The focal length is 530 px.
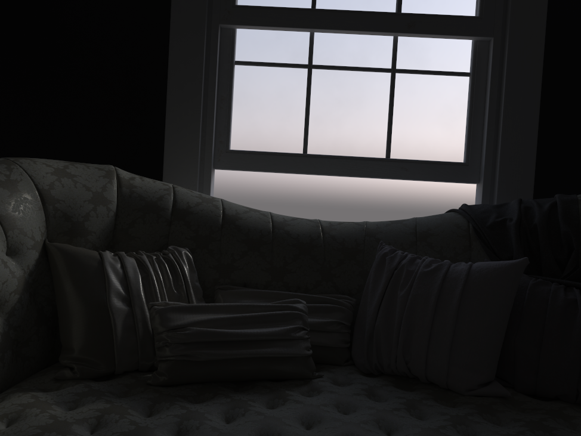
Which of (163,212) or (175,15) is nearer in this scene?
(163,212)

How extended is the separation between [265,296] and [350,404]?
1.88 ft

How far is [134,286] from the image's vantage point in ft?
5.69

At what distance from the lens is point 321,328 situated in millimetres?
1863

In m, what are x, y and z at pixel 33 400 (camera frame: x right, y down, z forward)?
(-0.68, 0.48, 1.39)

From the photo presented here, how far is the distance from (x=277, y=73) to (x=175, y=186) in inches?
35.1

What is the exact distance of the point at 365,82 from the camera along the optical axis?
2.74 metres

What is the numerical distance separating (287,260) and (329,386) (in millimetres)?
592

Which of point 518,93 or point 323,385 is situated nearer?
point 323,385

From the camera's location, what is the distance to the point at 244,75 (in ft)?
9.01

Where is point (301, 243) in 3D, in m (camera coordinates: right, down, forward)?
(0.04, 0.10, 2.13)

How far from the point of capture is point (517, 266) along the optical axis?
175cm

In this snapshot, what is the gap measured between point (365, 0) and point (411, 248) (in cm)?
134

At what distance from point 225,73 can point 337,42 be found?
1.96 ft

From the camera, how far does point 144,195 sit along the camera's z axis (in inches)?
82.3

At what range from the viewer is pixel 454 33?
2642 mm

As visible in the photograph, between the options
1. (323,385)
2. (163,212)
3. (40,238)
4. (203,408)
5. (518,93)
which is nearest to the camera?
(203,408)

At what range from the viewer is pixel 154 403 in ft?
4.71

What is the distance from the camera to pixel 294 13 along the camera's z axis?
2.66m

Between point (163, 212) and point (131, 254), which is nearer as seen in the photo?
point (131, 254)

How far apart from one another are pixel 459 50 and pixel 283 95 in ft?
3.04

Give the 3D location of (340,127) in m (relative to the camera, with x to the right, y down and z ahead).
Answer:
(0.26, -0.47, 2.74)

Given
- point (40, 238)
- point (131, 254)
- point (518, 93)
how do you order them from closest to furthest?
point (40, 238) → point (131, 254) → point (518, 93)
